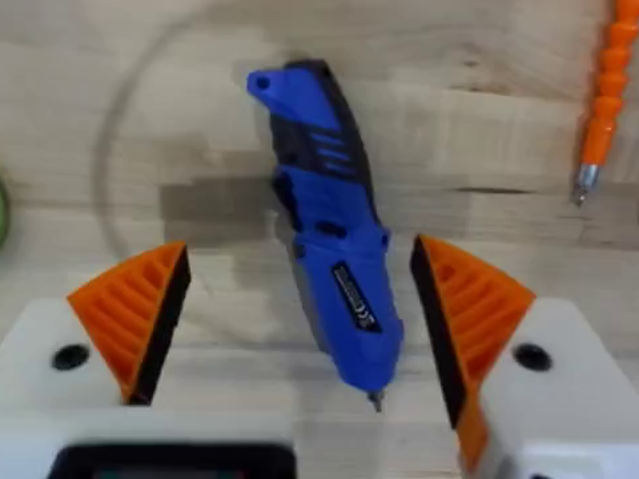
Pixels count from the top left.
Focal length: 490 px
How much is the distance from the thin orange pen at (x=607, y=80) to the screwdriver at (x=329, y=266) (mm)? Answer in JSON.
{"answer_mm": 198}
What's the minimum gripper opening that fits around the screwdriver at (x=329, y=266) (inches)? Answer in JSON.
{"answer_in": 2.1}
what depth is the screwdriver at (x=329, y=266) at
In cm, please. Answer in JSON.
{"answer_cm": 27.0}
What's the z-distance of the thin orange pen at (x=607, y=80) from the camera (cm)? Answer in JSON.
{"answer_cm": 28.6}
